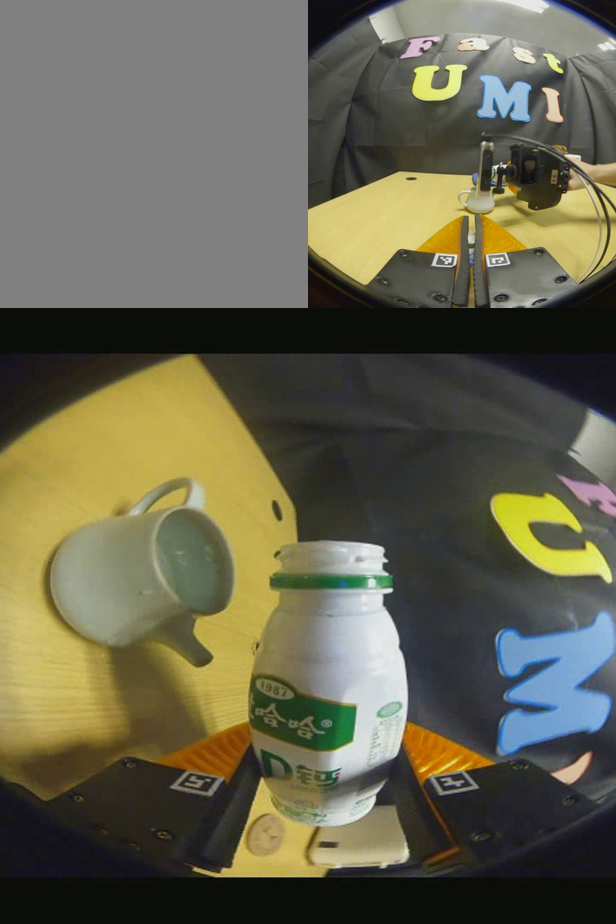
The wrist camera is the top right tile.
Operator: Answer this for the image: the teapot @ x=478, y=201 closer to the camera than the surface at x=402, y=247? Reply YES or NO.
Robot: NO
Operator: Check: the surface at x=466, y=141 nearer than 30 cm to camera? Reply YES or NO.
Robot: NO
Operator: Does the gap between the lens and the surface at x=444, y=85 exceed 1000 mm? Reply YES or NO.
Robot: NO
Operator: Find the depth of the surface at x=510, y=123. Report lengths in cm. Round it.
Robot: About 79 cm
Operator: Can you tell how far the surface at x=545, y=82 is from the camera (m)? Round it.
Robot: About 0.76 m
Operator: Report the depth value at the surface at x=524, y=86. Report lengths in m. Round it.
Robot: About 0.76 m
